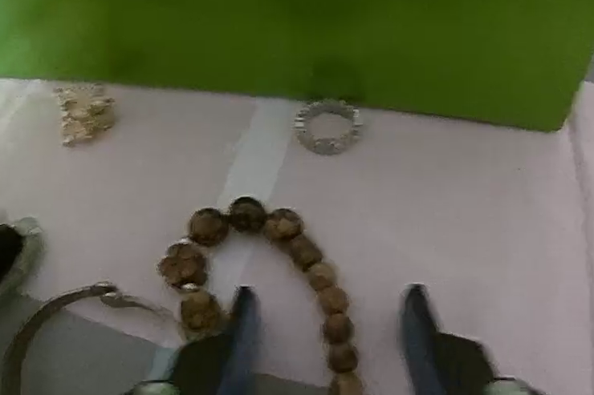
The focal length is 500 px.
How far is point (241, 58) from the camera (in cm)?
16.4
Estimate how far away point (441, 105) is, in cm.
16.7
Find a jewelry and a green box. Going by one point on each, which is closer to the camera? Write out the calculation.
Jewelry: pixel (324, 145), depth ≈ 16.3 cm
Green box: pixel (382, 8), depth ≈ 13.9 cm
Depths: 13.9 < 16.3
Closer to the camera: green box
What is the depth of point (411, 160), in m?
0.162
